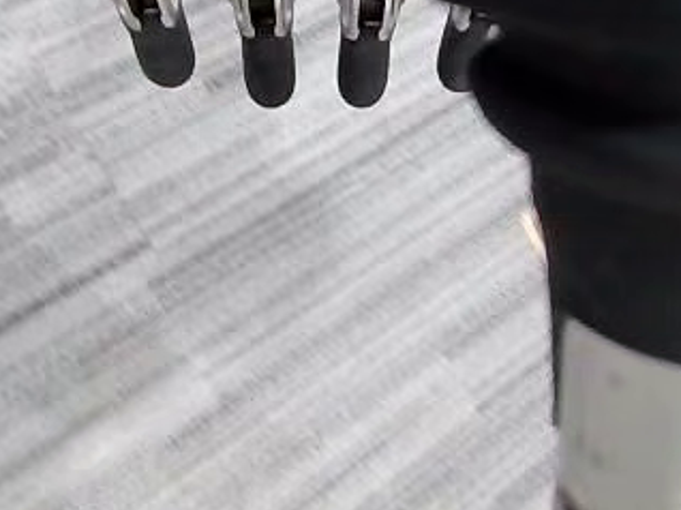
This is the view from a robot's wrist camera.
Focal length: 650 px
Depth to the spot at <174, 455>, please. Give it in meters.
I'd say 0.599m.
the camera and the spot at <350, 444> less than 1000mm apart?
Yes
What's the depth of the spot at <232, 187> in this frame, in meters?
About 0.612m.
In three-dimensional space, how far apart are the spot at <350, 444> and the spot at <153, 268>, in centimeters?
approx 26.2cm
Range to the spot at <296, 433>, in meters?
Depth: 0.635m.
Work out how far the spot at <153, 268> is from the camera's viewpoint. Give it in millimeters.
Its depth is about 591mm.
